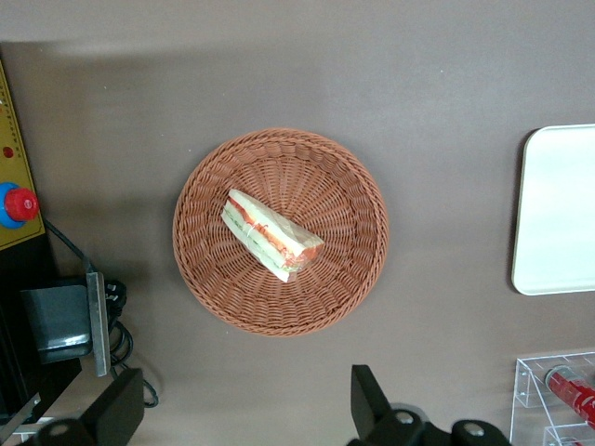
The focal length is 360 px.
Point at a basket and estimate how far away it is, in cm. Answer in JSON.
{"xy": [200, 269], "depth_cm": 51.3}
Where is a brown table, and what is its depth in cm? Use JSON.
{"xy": [418, 65], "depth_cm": 50.1}
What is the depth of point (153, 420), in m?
0.61
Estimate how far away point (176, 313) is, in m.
0.57
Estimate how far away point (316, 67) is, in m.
0.49
